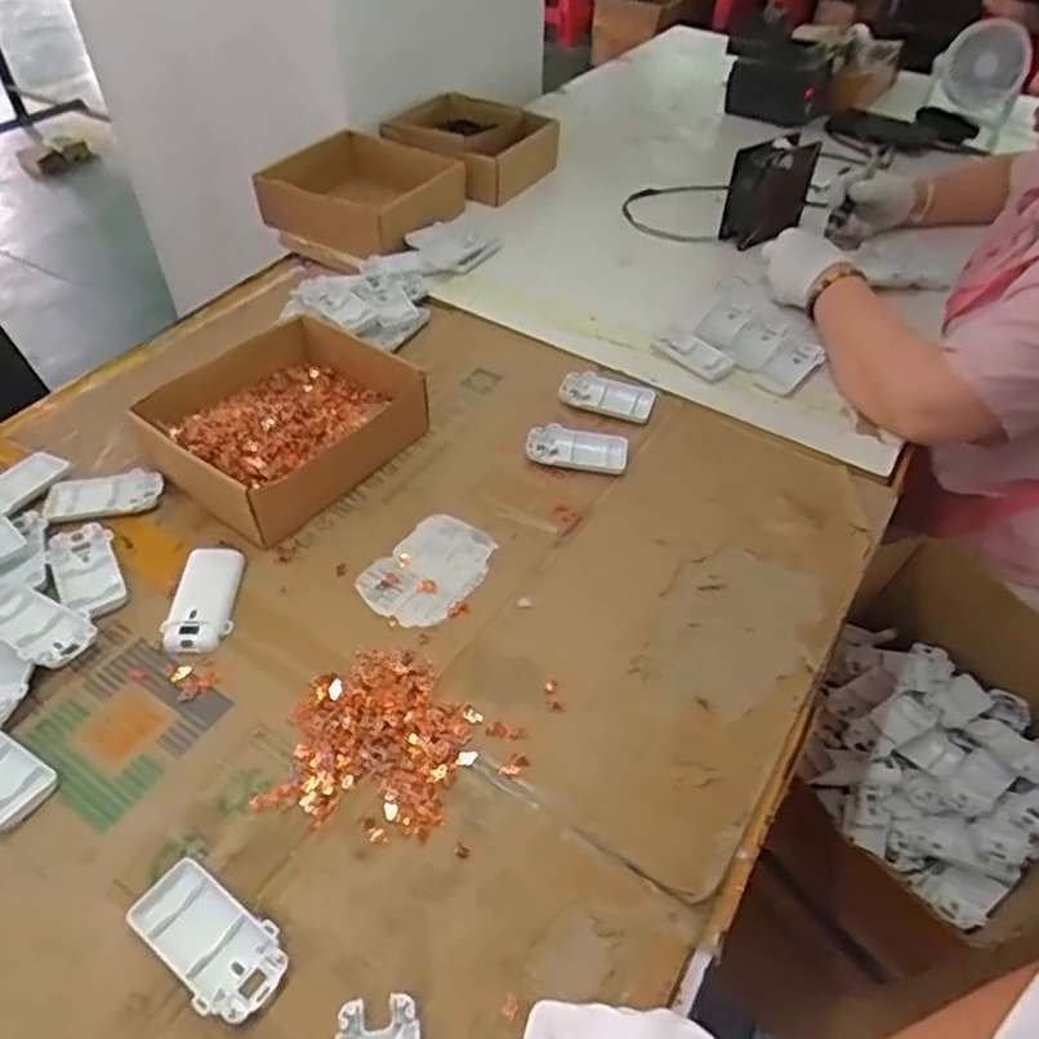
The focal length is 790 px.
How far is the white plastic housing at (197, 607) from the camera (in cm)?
62.5
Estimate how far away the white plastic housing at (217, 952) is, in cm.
46.4
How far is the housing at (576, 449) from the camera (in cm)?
75.5
